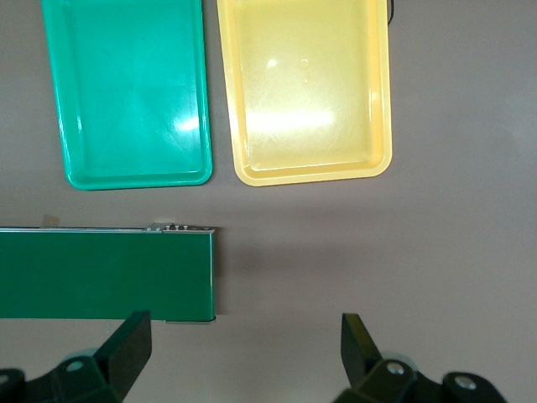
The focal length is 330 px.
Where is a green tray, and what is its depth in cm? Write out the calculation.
Pixel: (127, 58)
Edge pixels: (55, 97), (205, 86)
Apparent size = √((205 − 55)² + (97 − 86)²) = 150 px
Physical size ≈ 25.0 cm
Depth = focal length × physical size ÷ apparent size = 330 × 25.0 ÷ 150 = 55.0 cm
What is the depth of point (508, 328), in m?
0.610
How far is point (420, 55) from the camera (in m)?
0.542
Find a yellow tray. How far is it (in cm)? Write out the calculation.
Pixel: (306, 67)
Edge pixels: (227, 93), (388, 87)
Apparent size = √((388 − 227)² + (93 − 87)²) = 161 px
Physical size ≈ 26.3 cm
Depth = focal length × physical size ÷ apparent size = 330 × 26.3 ÷ 161 = 53.9 cm
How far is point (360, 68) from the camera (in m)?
0.545
